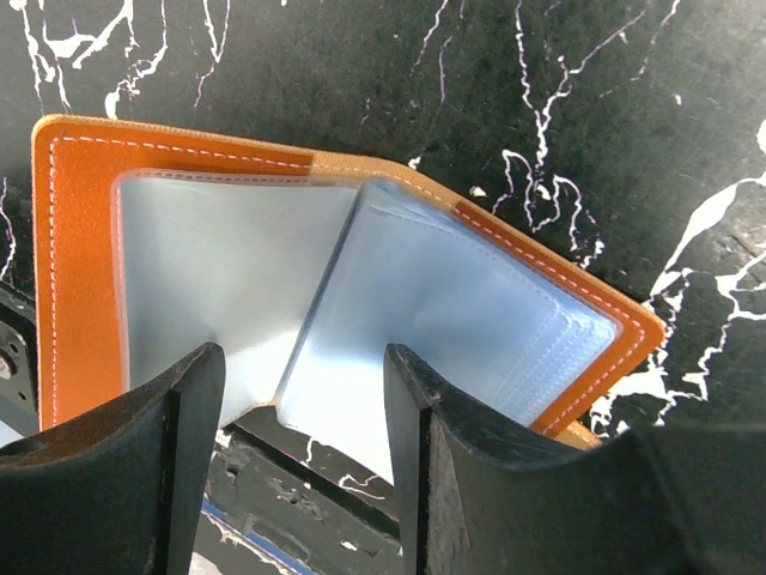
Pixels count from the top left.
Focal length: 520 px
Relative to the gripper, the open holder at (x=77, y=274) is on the left.
